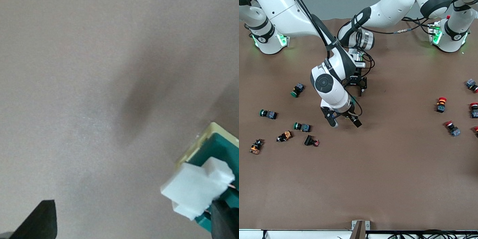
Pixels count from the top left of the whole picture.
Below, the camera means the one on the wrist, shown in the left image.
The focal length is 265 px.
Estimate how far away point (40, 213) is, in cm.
13.1
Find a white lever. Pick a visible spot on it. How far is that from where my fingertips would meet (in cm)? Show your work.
Where the fingertips would meet: pixel (134, 203), depth ≈ 16.4 cm
White lever: pixel (197, 188), depth ≈ 14.4 cm
Forward = object depth - fingertip depth = 14.4 - 16.4 = -2.0 cm
Right of the fingertips ≈ 3.6 cm
Down from the fingertips ≈ -1.5 cm
Total distance = sqrt(forward^2 + right^2 + down^2) = sqrt((-2.0)^2 + 3.6^2 + (-1.5)^2) = 4.4 cm
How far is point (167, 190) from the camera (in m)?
0.15
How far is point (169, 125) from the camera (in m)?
0.18
